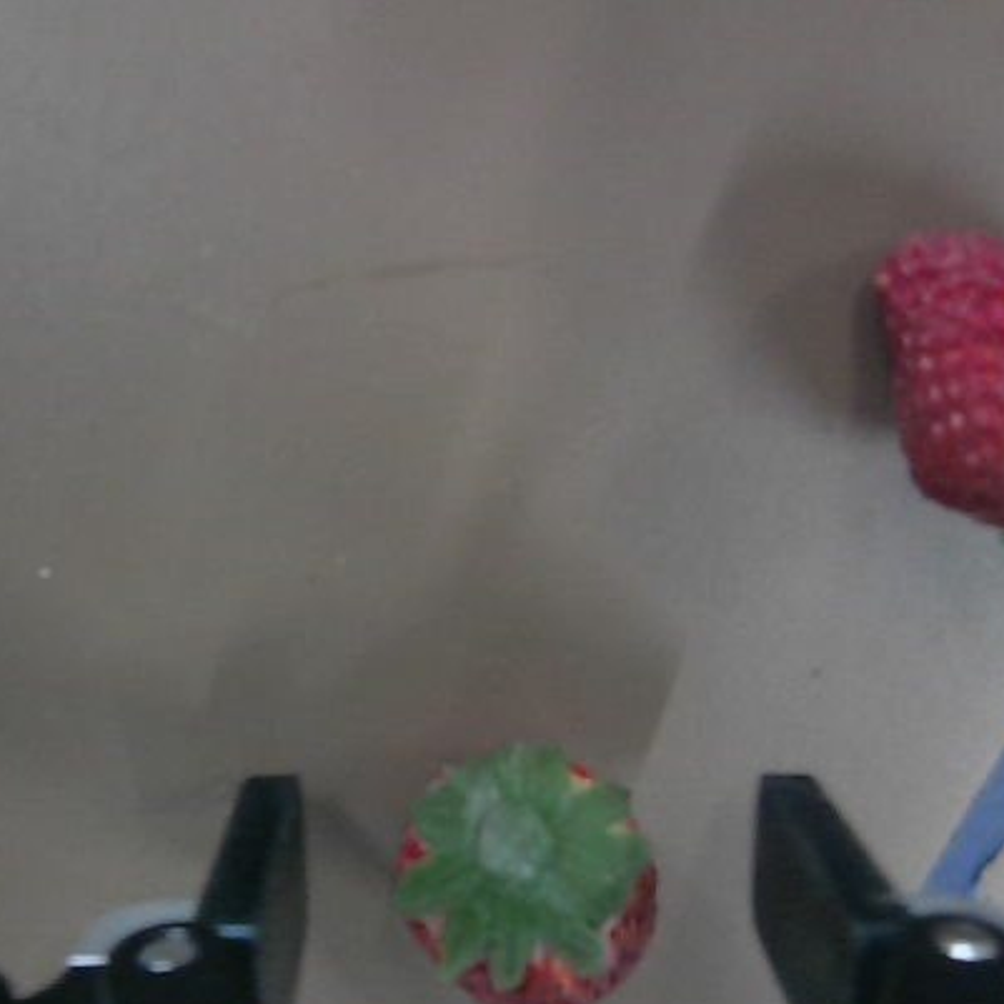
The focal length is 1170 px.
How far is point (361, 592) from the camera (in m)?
0.140
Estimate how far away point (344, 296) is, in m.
0.125
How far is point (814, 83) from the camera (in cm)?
12.4
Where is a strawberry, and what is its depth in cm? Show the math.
Pixel: (529, 877)
Endpoints: (414, 935), (645, 838)
Apparent size = √((645 - 414)² + (935 - 838)²) = 251 px
Real size ≈ 2.9 cm
Distance = focal length · real size / apparent size = 1170 · 2.9 / 251 = 13.5 cm
